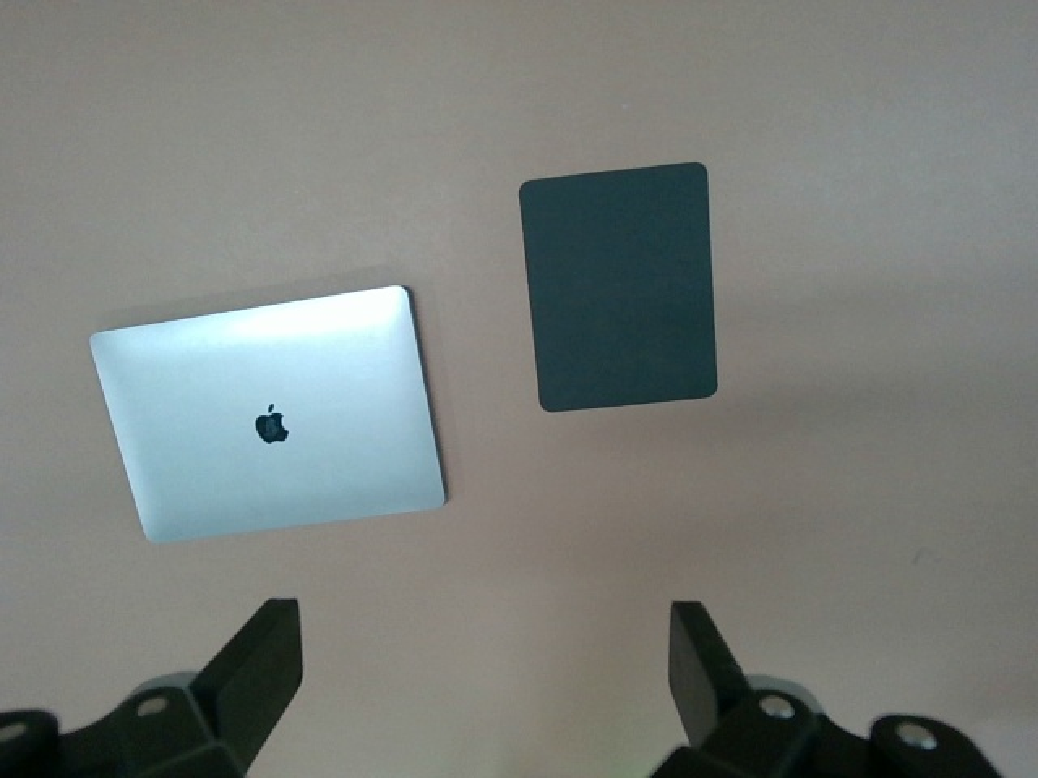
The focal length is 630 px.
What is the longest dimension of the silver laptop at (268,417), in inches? around 11.9in
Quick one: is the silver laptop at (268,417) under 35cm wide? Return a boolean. true
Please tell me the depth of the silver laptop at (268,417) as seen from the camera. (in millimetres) around 589mm
